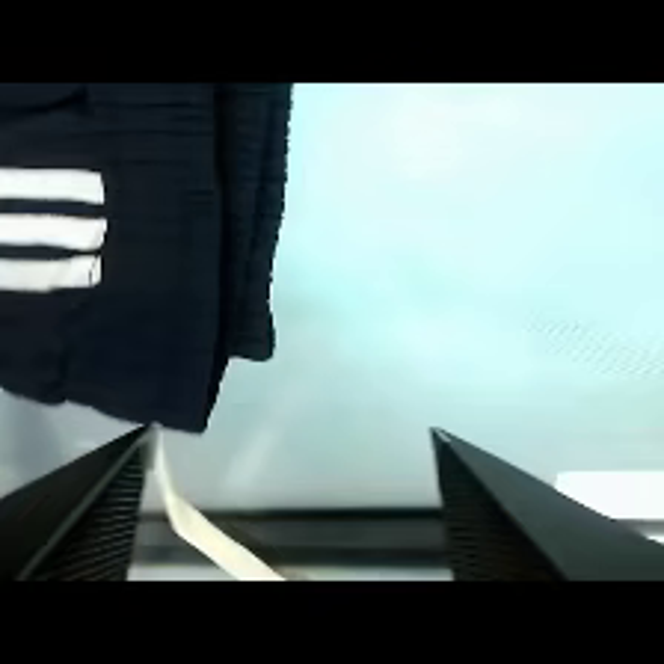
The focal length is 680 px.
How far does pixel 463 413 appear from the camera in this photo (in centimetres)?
29.0

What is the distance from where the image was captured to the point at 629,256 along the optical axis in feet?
0.817

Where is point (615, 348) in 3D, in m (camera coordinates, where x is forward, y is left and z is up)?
(0.262, -0.126, 0.008)

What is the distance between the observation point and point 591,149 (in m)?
0.241

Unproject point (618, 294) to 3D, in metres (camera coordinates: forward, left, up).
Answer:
(0.255, -0.123, 0.028)

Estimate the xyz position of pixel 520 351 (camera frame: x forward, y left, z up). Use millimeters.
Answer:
(274, -93, 7)

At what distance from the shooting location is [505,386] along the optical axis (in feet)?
0.921

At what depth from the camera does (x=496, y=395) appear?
28.3cm

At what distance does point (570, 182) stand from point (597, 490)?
12.6cm

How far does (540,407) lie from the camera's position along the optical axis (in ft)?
0.915

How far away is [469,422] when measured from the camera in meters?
0.291

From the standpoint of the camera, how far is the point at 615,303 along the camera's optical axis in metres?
0.257

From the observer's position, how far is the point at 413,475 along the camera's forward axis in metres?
0.307
